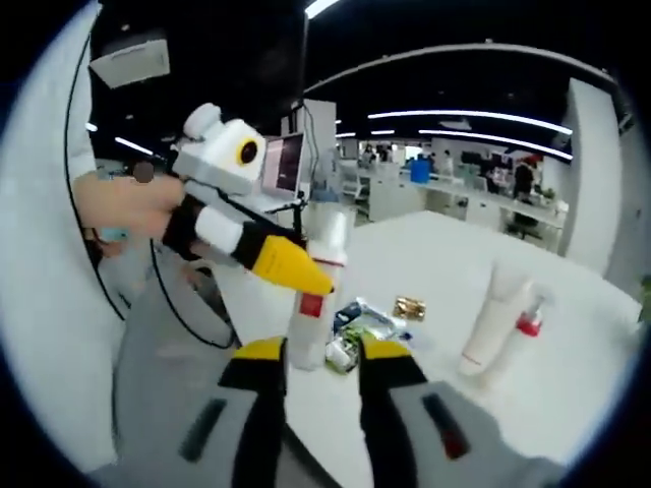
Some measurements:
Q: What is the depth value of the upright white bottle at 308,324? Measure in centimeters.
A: 13.1 cm
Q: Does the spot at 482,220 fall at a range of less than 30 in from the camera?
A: no
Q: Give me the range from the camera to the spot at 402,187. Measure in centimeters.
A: 273.1 cm
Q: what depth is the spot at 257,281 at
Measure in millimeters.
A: 505 mm
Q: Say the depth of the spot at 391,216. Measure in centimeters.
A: 299.9 cm
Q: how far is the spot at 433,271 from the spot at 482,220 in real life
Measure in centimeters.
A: 199.9 cm
